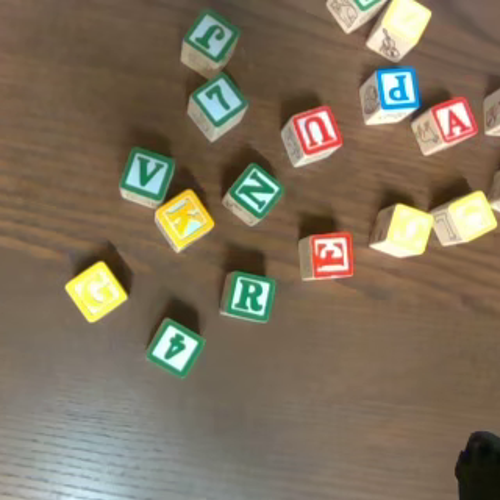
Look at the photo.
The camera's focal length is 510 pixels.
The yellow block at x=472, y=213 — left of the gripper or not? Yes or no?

No

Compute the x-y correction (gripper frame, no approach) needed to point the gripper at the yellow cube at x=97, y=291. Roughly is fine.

To line the gripper up with the yellow cube at x=97, y=291 in its own frame, it should move 7 cm to the left and 8 cm down.

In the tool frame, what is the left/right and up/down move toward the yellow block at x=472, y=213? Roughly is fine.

To center the yellow block at x=472, y=213 on the tool axis, the gripper moves 19 cm to the right and 4 cm down.

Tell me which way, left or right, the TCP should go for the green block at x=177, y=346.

I'd say left.

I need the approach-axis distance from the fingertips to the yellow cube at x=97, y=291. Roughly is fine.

Close to 22 cm.

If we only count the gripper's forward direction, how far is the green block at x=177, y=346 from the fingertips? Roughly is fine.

The green block at x=177, y=346 is 21 cm ahead.

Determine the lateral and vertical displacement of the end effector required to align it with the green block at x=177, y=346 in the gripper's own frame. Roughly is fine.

The alignment correction needed for the green block at x=177, y=346 in the gripper's own frame is 2 cm to the left and 11 cm down.

